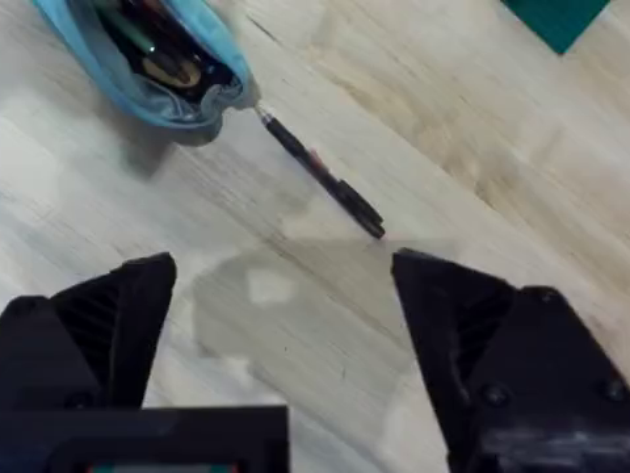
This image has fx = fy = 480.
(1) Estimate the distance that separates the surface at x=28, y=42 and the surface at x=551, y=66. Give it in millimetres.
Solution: 422 mm
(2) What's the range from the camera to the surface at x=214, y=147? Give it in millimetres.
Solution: 377 mm
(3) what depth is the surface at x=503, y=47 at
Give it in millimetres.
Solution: 403 mm
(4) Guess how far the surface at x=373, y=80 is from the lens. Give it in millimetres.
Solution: 391 mm
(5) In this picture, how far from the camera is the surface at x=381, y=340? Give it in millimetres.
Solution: 394 mm
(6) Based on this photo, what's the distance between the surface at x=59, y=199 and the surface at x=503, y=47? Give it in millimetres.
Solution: 378 mm
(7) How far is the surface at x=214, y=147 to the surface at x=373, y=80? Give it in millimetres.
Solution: 139 mm
